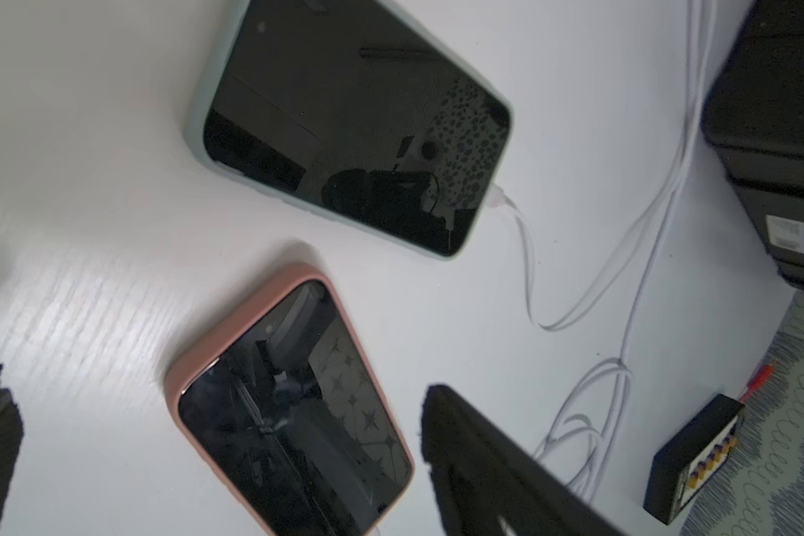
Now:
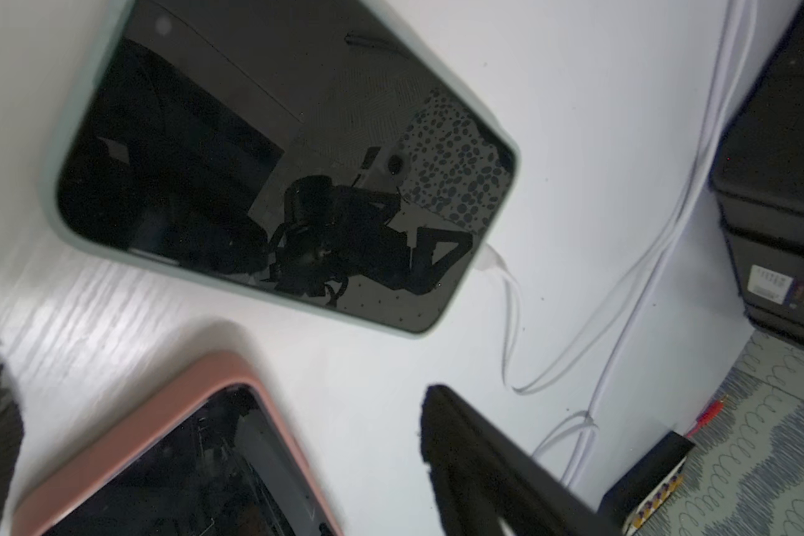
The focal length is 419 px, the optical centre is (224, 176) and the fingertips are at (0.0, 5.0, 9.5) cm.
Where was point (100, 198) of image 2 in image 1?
[225, 136]
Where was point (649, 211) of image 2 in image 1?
[648, 165]
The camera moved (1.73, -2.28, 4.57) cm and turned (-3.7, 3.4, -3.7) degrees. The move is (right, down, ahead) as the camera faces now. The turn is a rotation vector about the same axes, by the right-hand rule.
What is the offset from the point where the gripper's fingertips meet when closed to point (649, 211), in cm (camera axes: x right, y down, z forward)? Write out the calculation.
Match in image 1: (648, 165)
Lens distortion: small
With the camera's turn undone = (648, 165) rotated by (3.7, -3.4, 3.7) degrees = (602, 164)
Parallax in x = 602 - 649 = -47 px
Pixels from centre = 602 - 224 = 378 px
Depth = (focal length * move right - pixels from centre * move ahead) / parallax = (419 * 1.73 - 378 * 4.57) / (-47) = (724.87 - 1727.46) / (-47) = -1002.59 / (-47) = 21.3 cm
Right of the camera = (x - centre x) * depth / focal length = (649 - 224) * 21.3 / 419 = 21.6 cm
Down from the camera = (y - centre y) * depth / focal length = (211 - 176) * 21.3 / 419 = 1.8 cm
Offset = (right, down, depth) - fingertips = (21.6, 1.8, 21.3) - (0.0, 5.0, 9.5) = (21.6, -3.2, 11.8) cm
Would closing now pinch that exact spot? no
